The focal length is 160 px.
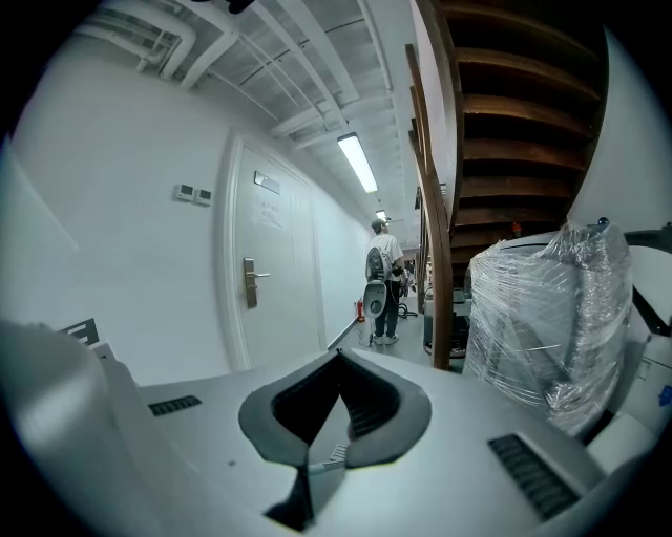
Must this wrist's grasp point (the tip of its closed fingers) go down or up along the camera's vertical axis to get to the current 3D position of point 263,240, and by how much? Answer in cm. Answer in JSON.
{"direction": "up", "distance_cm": 31.8}

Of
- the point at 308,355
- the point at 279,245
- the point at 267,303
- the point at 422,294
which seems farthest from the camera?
the point at 422,294

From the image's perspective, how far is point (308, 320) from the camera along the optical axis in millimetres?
1812

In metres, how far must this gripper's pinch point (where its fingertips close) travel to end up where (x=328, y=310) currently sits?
2.274

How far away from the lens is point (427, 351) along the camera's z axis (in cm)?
179.0

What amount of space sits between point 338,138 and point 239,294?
73.09 inches

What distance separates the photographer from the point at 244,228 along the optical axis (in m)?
1.114

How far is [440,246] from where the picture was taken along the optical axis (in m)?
1.359

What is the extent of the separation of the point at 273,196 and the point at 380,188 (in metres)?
2.750

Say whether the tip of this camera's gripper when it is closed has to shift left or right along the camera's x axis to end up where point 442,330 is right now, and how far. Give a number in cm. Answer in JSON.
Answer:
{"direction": "right", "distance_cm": 103.1}

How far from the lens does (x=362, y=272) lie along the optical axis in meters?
4.218

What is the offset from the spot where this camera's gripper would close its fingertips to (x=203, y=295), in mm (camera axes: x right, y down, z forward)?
(-839, 98, 696)

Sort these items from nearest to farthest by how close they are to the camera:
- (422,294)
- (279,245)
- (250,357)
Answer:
(250,357) < (279,245) < (422,294)

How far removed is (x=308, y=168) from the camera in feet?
6.621

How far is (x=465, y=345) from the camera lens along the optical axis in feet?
4.987

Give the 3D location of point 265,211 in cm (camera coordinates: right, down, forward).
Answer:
(-67.3, -54.4, 131.4)

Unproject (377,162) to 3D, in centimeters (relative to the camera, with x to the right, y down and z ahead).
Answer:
(66.1, -188.7, 238.1)

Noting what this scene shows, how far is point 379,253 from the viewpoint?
219.4cm

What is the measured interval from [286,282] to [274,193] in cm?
90.3

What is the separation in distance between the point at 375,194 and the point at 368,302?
2762 mm

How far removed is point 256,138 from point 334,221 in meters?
1.774

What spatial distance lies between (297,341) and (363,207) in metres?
3.956

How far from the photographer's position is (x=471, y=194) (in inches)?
38.08

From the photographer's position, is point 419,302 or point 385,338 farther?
point 419,302

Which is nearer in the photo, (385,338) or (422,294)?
(385,338)

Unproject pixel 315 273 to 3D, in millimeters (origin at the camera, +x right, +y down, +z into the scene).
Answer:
(-305, 29, 2022)

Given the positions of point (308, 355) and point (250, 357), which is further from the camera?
point (308, 355)
